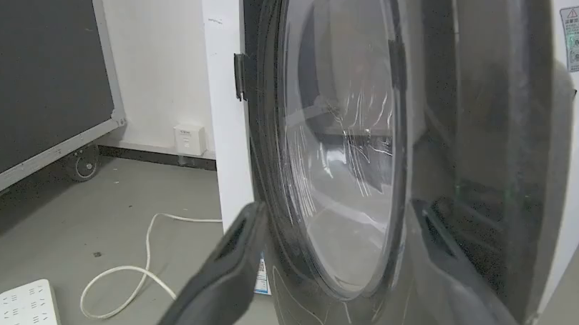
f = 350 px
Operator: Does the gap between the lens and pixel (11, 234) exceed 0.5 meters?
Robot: Yes.
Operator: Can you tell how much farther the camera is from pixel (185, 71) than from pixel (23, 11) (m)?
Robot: 0.258 meters more distance.
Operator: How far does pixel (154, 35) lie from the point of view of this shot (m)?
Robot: Roughly 1.166 meters.
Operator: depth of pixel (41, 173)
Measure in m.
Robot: Approximately 1.285 meters.
